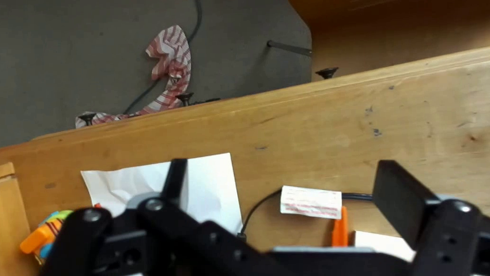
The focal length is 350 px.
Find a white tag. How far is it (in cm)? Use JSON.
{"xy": [312, 202], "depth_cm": 38.5}
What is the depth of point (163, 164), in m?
0.440
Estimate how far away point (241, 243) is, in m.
0.089
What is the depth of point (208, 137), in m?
0.436
